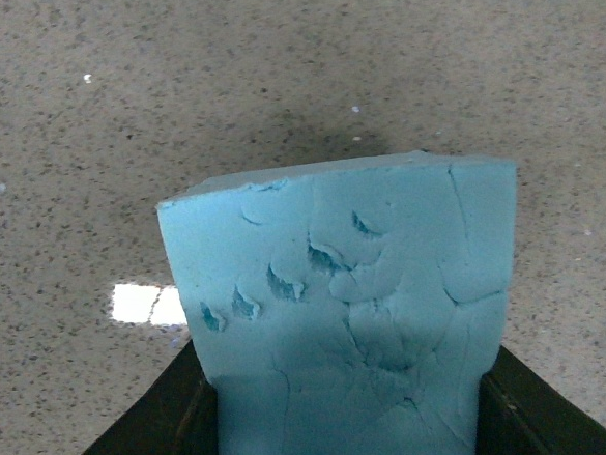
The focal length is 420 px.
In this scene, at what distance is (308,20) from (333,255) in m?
0.183

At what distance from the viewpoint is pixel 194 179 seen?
0.680 ft

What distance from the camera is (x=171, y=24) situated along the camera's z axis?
0.664 ft

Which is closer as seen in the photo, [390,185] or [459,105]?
[390,185]

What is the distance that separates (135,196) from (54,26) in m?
0.088

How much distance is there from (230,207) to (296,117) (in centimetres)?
15.7

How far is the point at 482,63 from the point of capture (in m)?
0.227

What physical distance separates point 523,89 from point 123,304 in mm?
243

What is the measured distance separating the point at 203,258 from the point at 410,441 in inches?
1.89

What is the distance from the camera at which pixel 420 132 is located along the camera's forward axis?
22.2 centimetres

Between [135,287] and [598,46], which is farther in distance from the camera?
[598,46]

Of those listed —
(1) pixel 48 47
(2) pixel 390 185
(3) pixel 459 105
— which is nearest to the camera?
(2) pixel 390 185

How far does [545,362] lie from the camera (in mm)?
235

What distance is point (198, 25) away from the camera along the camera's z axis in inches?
8.05

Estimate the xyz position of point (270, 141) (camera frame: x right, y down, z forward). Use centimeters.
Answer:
(-1.6, -4.4, 21.2)

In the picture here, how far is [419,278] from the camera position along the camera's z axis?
0.069m

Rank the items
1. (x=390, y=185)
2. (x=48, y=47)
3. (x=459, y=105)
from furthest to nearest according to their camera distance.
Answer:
(x=459, y=105) > (x=48, y=47) > (x=390, y=185)

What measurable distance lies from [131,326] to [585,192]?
26.2 cm

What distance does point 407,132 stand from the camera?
0.727 ft

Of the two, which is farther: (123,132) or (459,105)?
(459,105)

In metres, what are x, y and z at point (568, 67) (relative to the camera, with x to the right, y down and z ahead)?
(0.150, -0.090, 0.235)

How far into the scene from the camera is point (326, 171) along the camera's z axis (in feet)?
0.219

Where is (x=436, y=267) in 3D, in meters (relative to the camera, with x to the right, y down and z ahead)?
(0.022, 0.007, 0.069)
